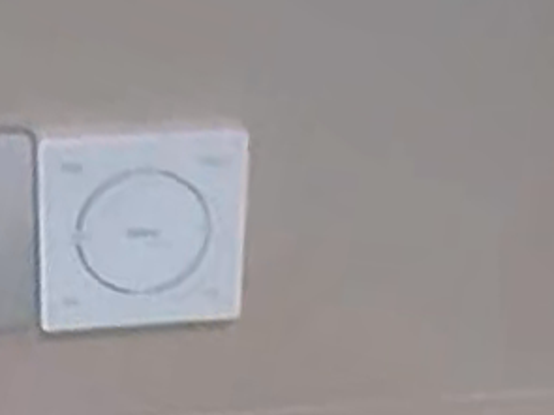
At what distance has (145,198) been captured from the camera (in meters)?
0.484

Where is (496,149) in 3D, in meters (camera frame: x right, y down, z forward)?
(0.143, -0.038, 0.796)

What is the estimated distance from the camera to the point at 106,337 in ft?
1.664

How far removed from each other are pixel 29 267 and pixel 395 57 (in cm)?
30.1

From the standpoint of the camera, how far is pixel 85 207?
0.472 m

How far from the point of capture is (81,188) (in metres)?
0.469

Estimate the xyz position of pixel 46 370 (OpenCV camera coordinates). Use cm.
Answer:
(-10.1, 7.2, 51.0)

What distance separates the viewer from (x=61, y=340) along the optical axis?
0.504 m

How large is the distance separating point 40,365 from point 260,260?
334 millimetres

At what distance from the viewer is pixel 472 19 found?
1.934ft

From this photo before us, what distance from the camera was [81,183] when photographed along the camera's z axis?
1.535ft

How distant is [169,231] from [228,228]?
0.032 m

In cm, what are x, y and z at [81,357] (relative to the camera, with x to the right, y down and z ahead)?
(-8.6, 6.6, 51.0)

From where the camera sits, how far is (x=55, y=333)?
501 mm

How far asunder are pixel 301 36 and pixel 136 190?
0.180 metres

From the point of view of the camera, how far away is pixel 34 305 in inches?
19.31
